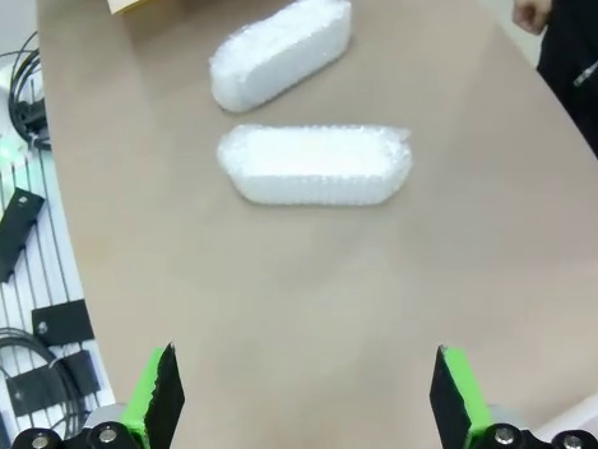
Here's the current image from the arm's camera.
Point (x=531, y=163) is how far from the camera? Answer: Its depth is about 47 centimetres.
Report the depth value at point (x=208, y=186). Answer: I'd say 49 centimetres.
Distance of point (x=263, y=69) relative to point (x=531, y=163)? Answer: ~31 centimetres
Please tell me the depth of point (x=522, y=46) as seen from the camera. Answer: It's about 150 centimetres away.
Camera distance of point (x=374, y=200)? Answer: About 44 centimetres.
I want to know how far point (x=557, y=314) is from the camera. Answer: Close to 42 centimetres.
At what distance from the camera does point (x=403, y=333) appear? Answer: 42 centimetres, roughly.
